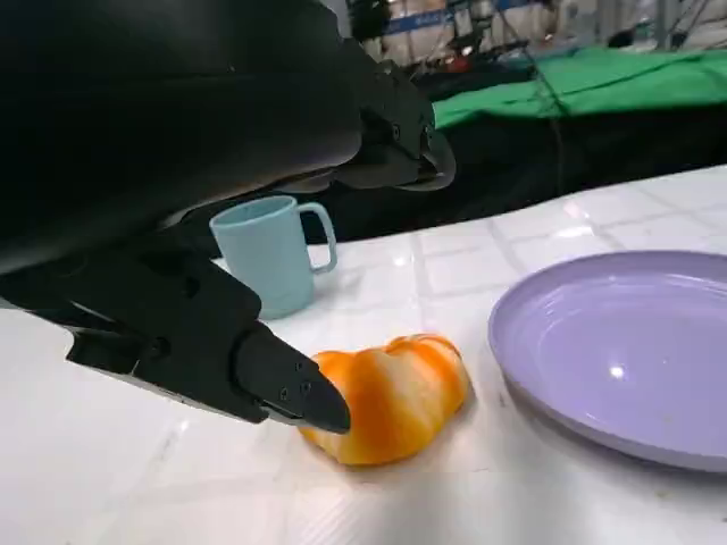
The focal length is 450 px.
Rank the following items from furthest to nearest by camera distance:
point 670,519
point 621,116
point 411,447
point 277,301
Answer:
point 621,116 → point 277,301 → point 411,447 → point 670,519

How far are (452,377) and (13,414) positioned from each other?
34.8 centimetres

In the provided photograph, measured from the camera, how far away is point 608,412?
9.18 inches

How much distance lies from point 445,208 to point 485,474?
0.55 metres

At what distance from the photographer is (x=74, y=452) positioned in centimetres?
29.3

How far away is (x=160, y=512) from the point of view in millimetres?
236

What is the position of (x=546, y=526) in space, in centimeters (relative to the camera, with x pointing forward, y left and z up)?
(18.7, -7.5, -10.7)

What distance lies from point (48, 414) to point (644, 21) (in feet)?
5.64

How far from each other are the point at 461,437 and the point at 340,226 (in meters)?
0.48

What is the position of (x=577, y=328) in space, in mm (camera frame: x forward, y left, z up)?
(296, -138, -36)

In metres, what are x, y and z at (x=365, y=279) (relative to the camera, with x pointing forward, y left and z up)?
(0.447, 0.004, -0.006)

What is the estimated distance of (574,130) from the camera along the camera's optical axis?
0.70 meters

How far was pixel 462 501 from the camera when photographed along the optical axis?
0.677 feet

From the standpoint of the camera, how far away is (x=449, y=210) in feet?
2.38

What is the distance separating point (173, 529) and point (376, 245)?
359 millimetres

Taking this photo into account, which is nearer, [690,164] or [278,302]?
[278,302]

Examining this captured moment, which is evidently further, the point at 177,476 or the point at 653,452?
the point at 177,476

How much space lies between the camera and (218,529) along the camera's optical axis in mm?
219

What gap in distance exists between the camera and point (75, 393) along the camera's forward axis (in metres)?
0.36

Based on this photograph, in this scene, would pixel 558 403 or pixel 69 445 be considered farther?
pixel 69 445

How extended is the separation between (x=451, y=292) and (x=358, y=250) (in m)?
0.16

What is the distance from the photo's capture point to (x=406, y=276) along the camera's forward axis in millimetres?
436

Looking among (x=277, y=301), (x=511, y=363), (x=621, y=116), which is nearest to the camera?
(x=511, y=363)
